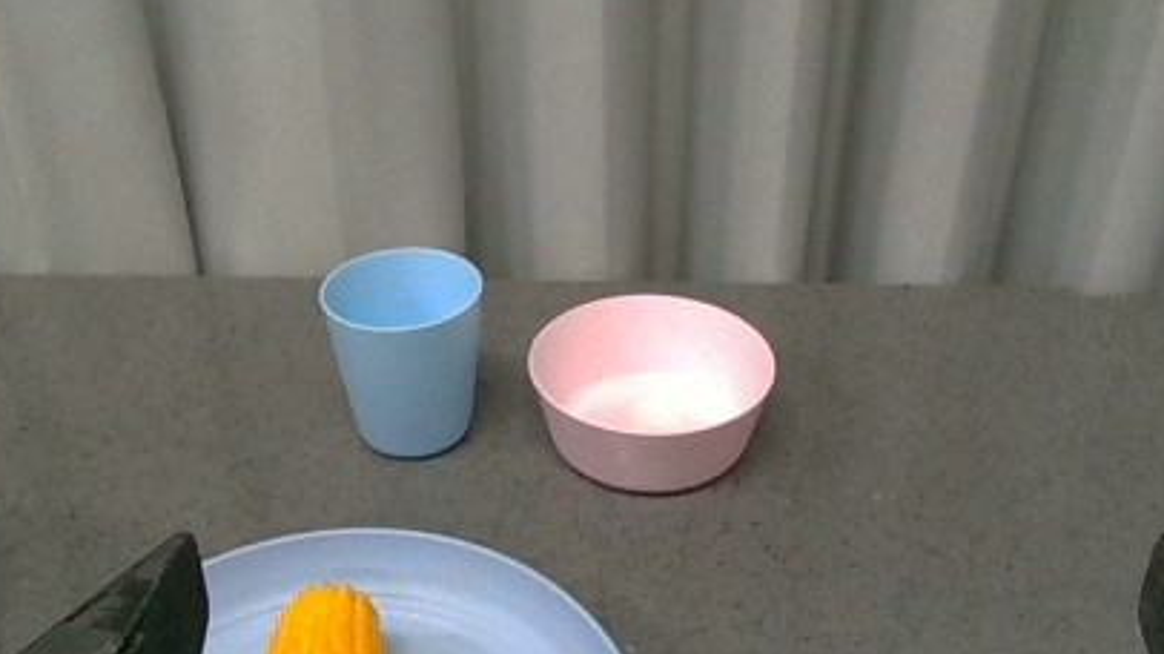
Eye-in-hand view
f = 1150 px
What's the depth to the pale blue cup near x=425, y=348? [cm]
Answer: About 52 cm from the camera.
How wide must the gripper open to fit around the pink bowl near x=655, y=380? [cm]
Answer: The pink bowl near x=655, y=380: about 11 cm.
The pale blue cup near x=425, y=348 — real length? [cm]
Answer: I'd guess 11 cm.
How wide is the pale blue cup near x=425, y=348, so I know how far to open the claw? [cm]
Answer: 7 cm, roughly.
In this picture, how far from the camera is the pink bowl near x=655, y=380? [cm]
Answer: Somewhere near 61 cm.
